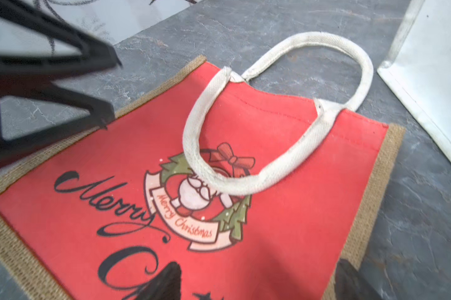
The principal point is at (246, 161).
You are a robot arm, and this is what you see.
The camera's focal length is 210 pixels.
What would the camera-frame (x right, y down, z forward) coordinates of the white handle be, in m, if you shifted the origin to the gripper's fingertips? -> [-0.006, -0.026, 0.095]
